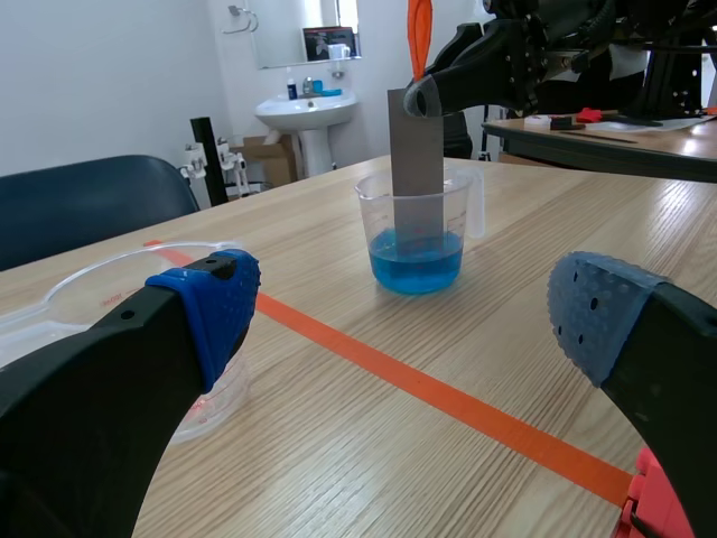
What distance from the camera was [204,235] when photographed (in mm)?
541

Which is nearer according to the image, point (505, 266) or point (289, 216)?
point (505, 266)

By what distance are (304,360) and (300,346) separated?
1.6 cm

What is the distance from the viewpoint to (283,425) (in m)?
0.242

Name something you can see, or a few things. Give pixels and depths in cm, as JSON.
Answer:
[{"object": "blue solution", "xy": [415, 261], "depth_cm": 34.5}]

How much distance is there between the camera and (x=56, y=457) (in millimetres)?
62

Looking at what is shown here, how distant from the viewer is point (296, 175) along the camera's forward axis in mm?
2662

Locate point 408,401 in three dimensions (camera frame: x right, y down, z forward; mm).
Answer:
(26, 71, 251)

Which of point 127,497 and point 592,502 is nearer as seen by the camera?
point 127,497

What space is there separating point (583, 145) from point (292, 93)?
2032 mm

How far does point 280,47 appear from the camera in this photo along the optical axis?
2.415 m

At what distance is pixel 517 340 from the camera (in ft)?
0.970

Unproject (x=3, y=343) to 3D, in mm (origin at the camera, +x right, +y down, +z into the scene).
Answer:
(-155, 29, 189)

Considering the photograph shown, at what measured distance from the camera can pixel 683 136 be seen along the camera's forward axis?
2.560ft

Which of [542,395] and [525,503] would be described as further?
[542,395]

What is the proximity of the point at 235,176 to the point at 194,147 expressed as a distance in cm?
25.3

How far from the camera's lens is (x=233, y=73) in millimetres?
2416

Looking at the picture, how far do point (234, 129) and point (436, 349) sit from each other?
254.5 centimetres
